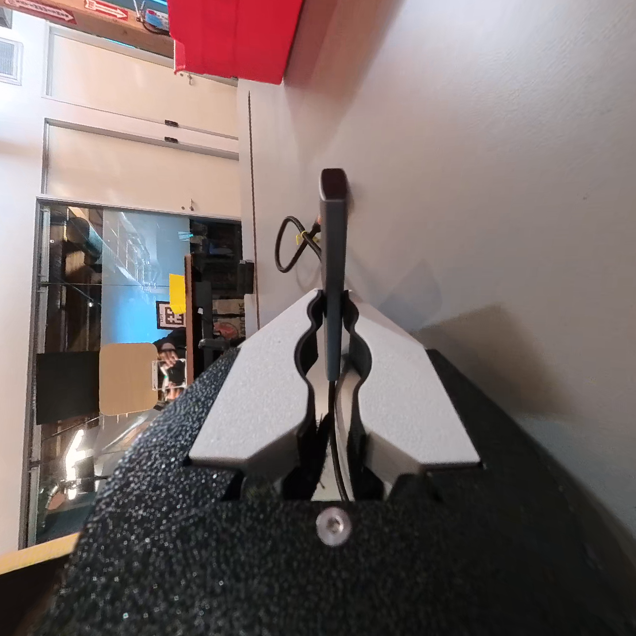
Need the closer of the spot at pixel (9, 453) and the spot at pixel (132, 147) to the camera.

That would be the spot at pixel (9, 453).

What is the depth value of the spot at pixel (150, 22), in meters?

The camera is 2.66 m from the spot at pixel (150, 22).

What distance is there between the spot at pixel (20, 435) and the spot at pixel (263, 189), in meters?

That's roughly 4.03 m.

